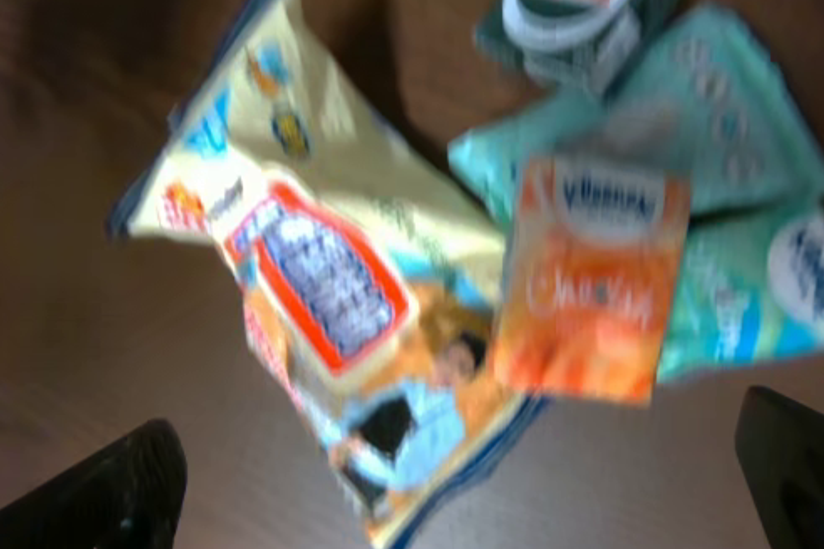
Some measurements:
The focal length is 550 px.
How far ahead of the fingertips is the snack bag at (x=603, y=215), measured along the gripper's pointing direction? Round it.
around 3 inches

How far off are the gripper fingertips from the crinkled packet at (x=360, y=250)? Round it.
around 5 inches

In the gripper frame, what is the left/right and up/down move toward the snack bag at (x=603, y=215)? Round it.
2 inches to the right; 1 inch up

